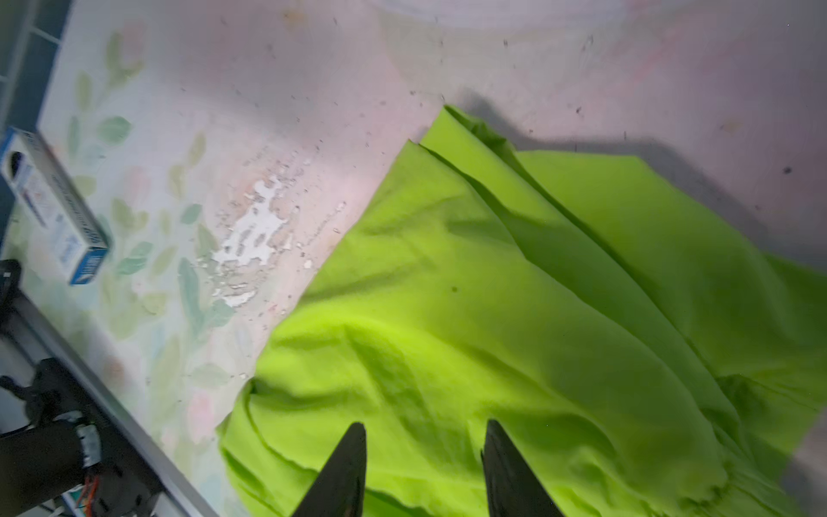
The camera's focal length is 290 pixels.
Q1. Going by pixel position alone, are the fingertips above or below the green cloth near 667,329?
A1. In the camera image, the fingertips are below the green cloth near 667,329.

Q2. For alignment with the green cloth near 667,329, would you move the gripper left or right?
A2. Should be right.

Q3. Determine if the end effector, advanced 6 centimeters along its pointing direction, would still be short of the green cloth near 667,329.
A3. no

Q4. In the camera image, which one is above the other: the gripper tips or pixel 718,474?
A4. The gripper tips appear above pixel 718,474 in the camera image.

